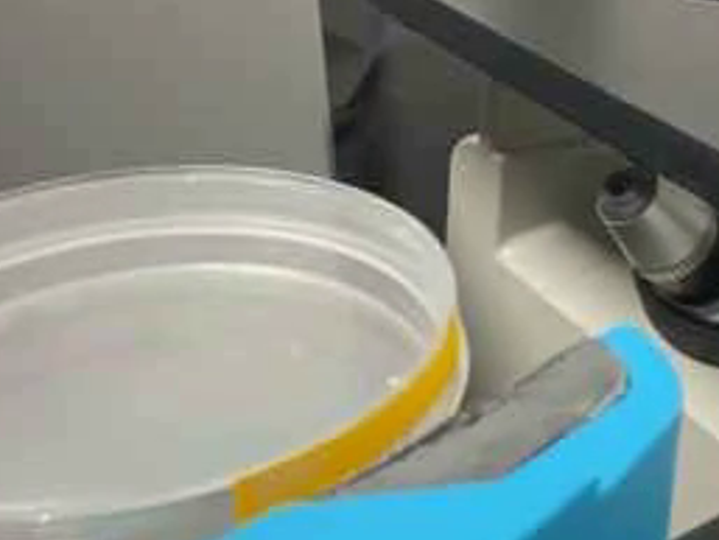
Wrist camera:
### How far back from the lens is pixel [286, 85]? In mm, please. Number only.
318

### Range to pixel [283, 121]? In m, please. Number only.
0.295

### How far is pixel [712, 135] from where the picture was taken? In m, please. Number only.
0.222

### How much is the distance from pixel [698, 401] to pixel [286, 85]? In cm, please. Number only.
13.2

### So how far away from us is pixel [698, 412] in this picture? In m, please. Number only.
0.292

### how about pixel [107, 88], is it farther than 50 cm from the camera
no

